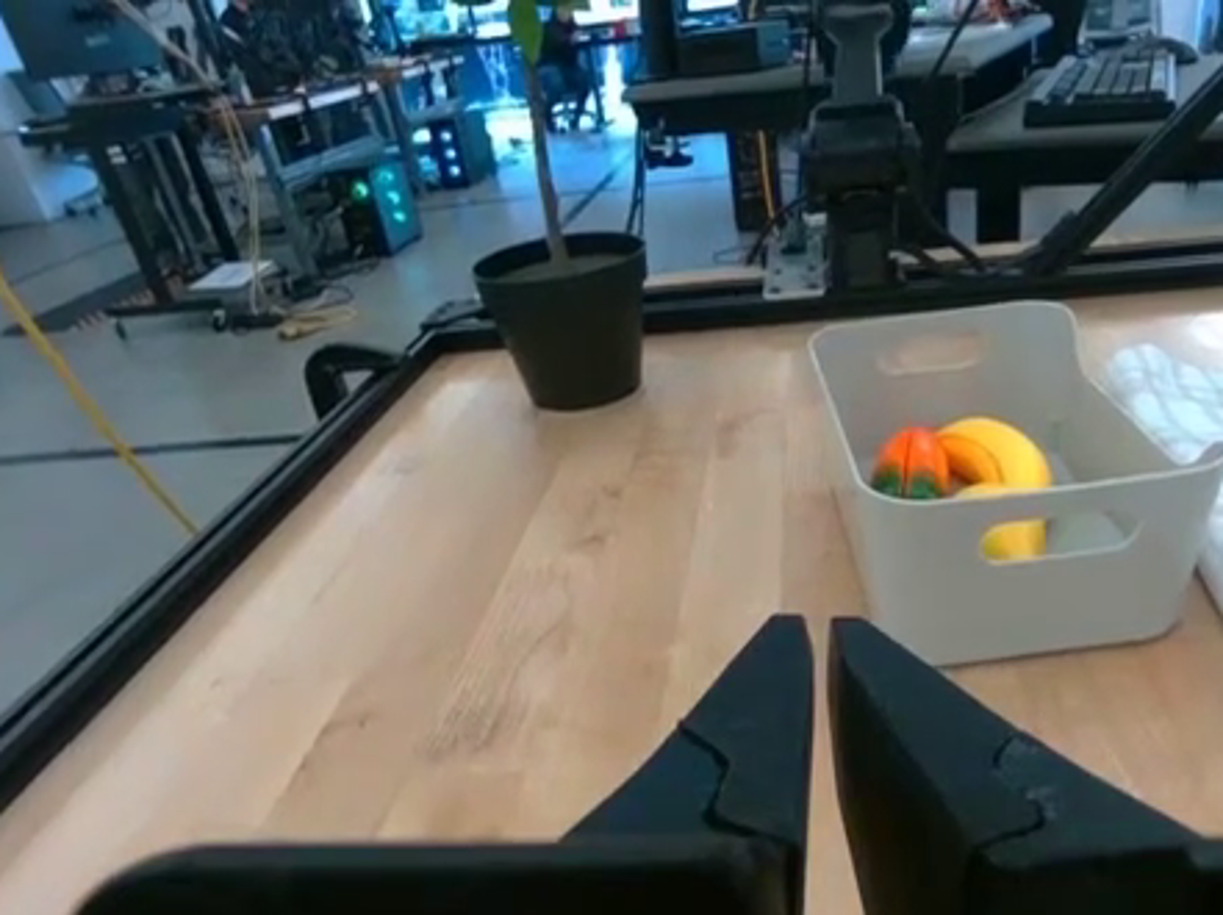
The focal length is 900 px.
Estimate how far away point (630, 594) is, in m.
0.430
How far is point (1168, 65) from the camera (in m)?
1.115
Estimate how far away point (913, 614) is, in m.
0.342
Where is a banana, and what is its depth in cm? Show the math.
Pixel: (996, 458)
Endpoints: (943, 448), (1043, 454)
Size in the image = √((1043 - 943)² + (454 - 448)²) = 100 px
True size ≈ 5.2 cm
Distance = focal length × true size / size in the image = 900 × 5.2 / 100 = 46.8 cm
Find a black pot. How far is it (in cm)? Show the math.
Pixel: (564, 309)
Endpoints: (497, 321), (642, 321)
Size in the image = 642 - 497 = 145 px
True size ≈ 9.6 cm
Distance = focal length × true size / size in the image = 900 × 9.6 / 145 = 59.6 cm
